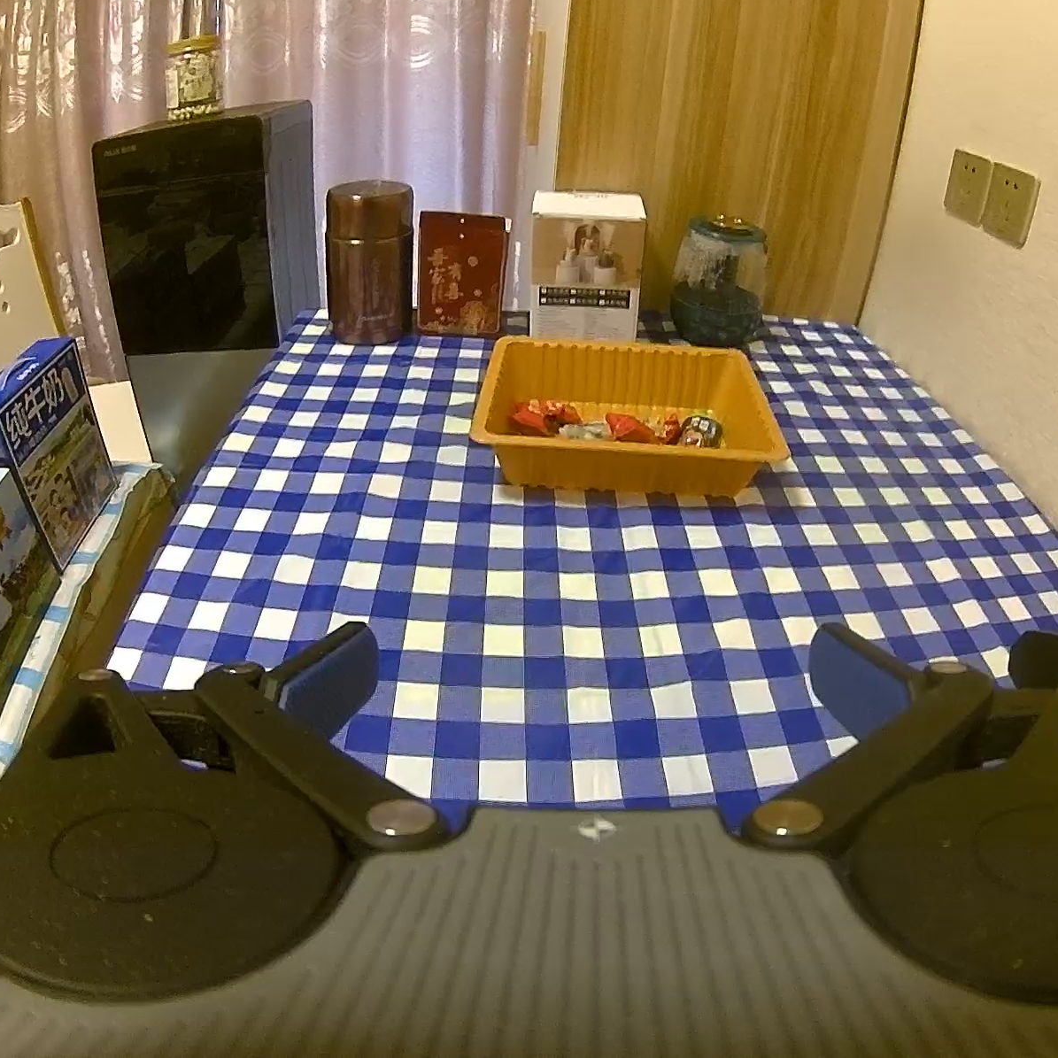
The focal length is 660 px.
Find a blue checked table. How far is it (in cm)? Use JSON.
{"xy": [613, 581], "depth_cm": 50.9}
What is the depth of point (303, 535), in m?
0.506
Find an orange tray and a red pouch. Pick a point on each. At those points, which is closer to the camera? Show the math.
Orange tray: at (525, 457), depth: about 56.8 cm
Red pouch: at (463, 275), depth: about 79.2 cm
Compare the depths: 56.8 < 79.2
Closer: orange tray
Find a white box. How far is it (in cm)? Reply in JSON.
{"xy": [587, 262], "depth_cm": 76.4}
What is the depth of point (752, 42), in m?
0.746
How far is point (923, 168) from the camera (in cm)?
80.4
